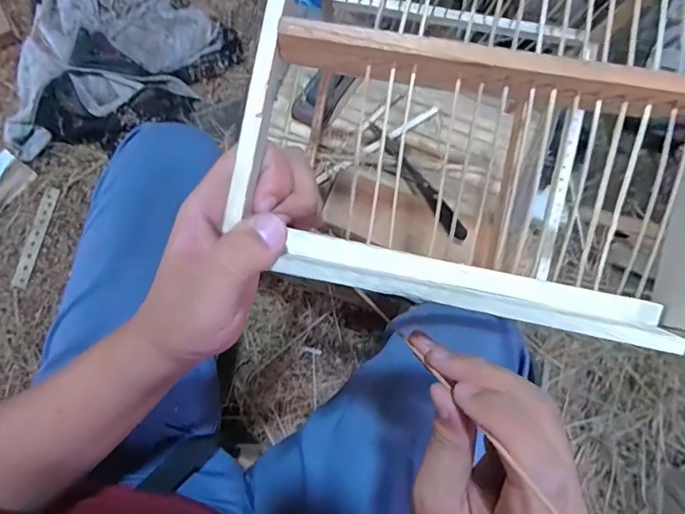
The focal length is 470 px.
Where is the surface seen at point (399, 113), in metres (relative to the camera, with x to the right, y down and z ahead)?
(0.077, -0.202, 0.662)

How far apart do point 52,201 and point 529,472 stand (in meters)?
0.942

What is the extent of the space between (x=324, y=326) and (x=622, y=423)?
550 mm

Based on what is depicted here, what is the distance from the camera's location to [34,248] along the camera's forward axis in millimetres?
841

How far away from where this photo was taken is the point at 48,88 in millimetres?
826

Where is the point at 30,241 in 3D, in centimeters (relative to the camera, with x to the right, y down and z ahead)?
(-59.2, -2.9, 84.1)

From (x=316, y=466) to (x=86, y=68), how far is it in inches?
33.79

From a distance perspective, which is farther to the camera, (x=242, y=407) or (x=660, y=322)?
(x=242, y=407)

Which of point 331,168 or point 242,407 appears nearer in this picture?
point 331,168

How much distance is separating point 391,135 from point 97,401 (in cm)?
49.5

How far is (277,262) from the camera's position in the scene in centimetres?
21.7

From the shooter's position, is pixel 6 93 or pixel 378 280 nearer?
pixel 378 280

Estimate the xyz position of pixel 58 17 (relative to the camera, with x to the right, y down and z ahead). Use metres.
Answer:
(-0.552, -0.464, 0.848)

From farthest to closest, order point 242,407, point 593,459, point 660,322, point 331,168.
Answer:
point 593,459 > point 242,407 > point 331,168 > point 660,322

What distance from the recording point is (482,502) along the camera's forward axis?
0.776ft

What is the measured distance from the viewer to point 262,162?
23.2 centimetres

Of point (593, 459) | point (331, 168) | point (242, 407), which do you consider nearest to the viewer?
point (331, 168)

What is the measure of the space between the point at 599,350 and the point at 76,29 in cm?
118.2

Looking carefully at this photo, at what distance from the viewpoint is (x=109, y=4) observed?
3.051ft

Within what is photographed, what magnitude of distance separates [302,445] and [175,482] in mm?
130

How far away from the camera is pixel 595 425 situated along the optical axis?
2.993 ft

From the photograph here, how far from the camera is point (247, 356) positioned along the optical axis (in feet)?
2.802

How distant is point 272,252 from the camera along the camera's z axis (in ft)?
0.691
